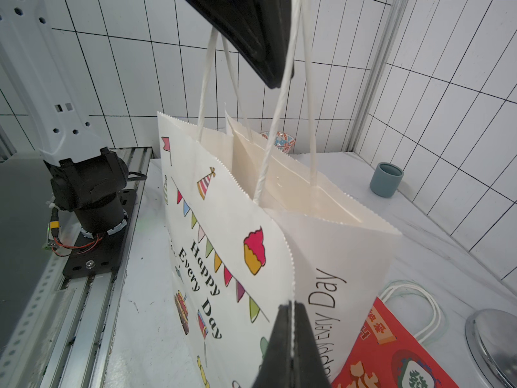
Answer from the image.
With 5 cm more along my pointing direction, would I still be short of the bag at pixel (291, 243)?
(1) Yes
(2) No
(2) No

